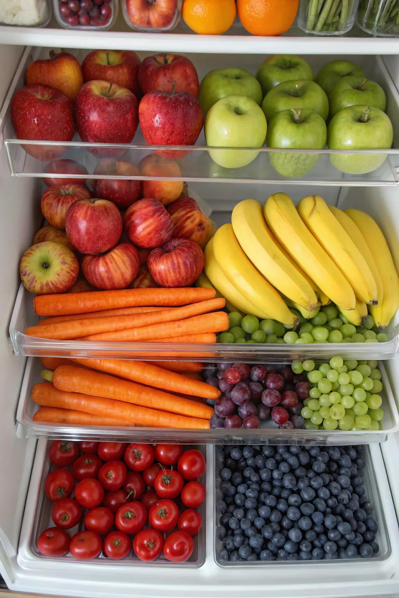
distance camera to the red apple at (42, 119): 81.0 centimeters
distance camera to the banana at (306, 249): 87.5 centimeters
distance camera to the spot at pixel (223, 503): 91.7 centimeters
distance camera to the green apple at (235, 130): 79.3 centimeters
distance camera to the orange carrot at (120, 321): 92.0 centimeters
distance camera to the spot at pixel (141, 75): 85.2 centimeters
